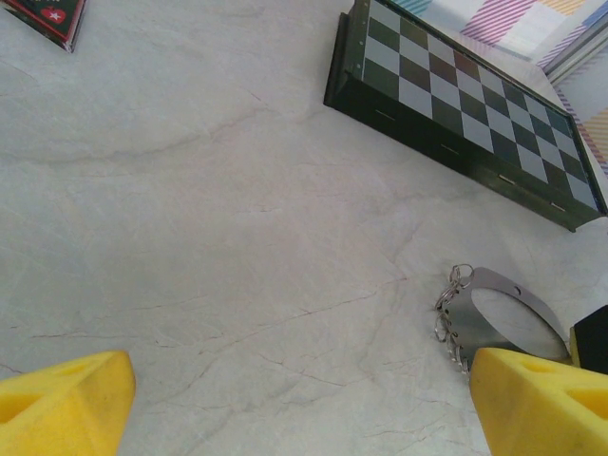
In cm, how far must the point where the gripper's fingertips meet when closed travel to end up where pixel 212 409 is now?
13.3

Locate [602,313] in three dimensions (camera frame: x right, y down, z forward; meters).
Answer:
(0.241, 0.066, 0.292)

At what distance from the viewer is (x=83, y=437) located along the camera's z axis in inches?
2.89

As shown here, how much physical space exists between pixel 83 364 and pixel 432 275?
0.287 meters

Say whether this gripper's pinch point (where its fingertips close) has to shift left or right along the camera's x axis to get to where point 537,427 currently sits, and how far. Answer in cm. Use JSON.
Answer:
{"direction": "right", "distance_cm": 4.4}

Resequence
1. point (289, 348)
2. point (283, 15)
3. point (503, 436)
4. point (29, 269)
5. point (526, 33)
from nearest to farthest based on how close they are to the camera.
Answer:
point (503, 436) < point (29, 269) < point (289, 348) < point (283, 15) < point (526, 33)

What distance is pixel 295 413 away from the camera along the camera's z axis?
21.8cm

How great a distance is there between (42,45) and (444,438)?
1.279ft

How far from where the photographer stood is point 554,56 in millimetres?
709

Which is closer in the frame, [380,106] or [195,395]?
[195,395]

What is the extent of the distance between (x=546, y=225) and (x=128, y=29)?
0.481 meters

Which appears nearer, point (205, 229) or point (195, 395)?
point (195, 395)

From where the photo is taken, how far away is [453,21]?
23.71 inches

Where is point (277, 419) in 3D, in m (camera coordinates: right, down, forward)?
(-0.012, 0.109, 0.212)

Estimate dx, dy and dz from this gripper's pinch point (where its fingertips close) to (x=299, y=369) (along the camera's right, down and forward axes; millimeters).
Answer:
(0, 52, 139)

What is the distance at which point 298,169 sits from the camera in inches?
12.17

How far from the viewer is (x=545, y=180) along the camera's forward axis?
40.1cm

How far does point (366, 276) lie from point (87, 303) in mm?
187

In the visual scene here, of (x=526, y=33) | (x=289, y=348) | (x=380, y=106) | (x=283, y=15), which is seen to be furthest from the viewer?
(x=526, y=33)

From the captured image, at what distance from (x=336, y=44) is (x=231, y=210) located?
0.258m

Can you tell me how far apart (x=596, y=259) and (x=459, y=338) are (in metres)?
0.289

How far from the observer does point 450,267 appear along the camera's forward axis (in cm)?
33.3

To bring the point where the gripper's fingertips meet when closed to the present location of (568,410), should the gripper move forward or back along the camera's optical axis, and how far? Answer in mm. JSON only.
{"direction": "back", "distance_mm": 30}

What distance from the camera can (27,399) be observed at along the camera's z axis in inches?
2.82

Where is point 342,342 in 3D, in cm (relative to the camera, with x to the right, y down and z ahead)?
(3.0, 7.7, 25.3)

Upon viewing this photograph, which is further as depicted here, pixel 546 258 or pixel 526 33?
pixel 526 33

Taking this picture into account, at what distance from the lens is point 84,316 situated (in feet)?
0.639
